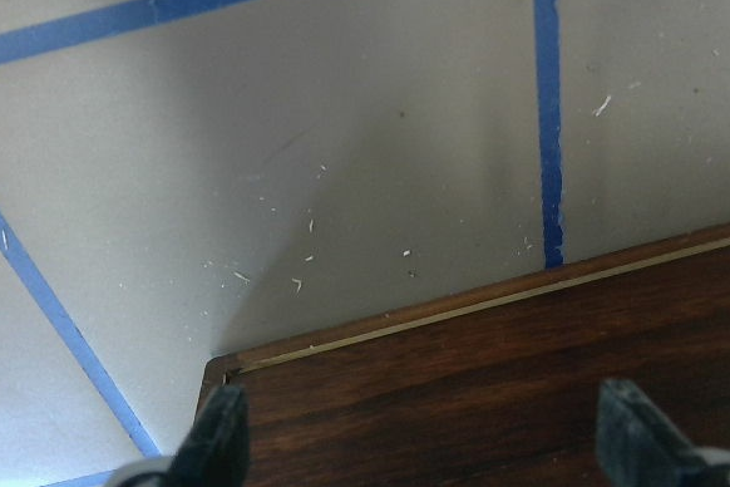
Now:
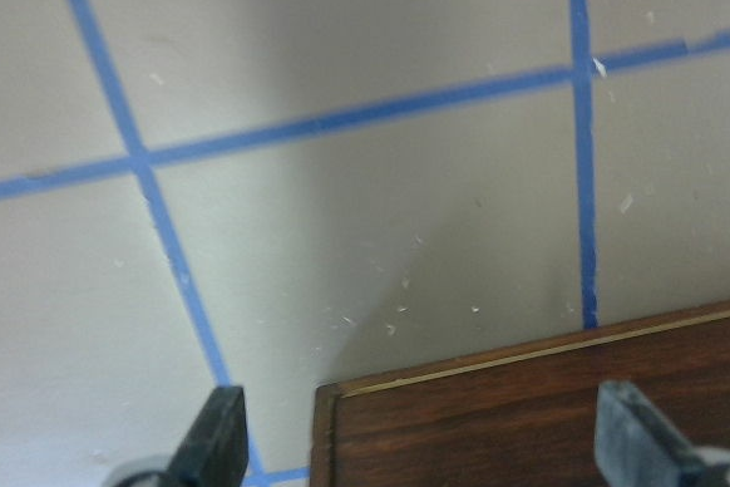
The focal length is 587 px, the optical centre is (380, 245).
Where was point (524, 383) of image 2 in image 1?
[469, 347]
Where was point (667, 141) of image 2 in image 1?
[661, 10]
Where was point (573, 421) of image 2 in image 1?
[531, 400]
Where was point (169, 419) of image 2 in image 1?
[31, 406]
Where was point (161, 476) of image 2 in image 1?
on the gripper
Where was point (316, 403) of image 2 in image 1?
[206, 382]
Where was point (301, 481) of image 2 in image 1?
hidden
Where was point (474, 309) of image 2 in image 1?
[404, 252]
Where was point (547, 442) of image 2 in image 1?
[495, 434]
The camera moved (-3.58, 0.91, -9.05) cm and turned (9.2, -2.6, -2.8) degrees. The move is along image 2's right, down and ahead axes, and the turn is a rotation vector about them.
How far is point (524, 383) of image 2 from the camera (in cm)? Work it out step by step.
Same point in image 1: (469, 347)
Lens distortion: small
Corrected for the turn = (469, 347) rotated by (-9.2, 2.6, 2.8) degrees = (493, 454)
Disparity in y = 454 - 383 = 71 px
Pixels from centre = 454 - 245 = 209 px
Depth = (focal length * move down - pixels from centre * move ahead) / disparity = (587 * 0.91 - 209 * (-9.05)) / 71 = (534.17 - (-1891.45)) / 71 = 2425.62 / 71 = 34.2 cm
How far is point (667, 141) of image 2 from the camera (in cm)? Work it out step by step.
Same point in image 1: (661, 10)
Lens distortion: small
Corrected for the turn = (661, 10) rotated by (-9.2, 2.6, 2.8) degrees = (689, 124)
Disparity in x = 689 - 667 = 22 px
Pixels from centre = 689 - 380 = 309 px
Depth = (focal length * move right - pixels from centre * move ahead) / disparity = (587 * (-3.58) - 309 * (-9.05)) / 22 = (-2101.46 - (-2796.45)) / 22 = 694.99 / 22 = 31.6 cm
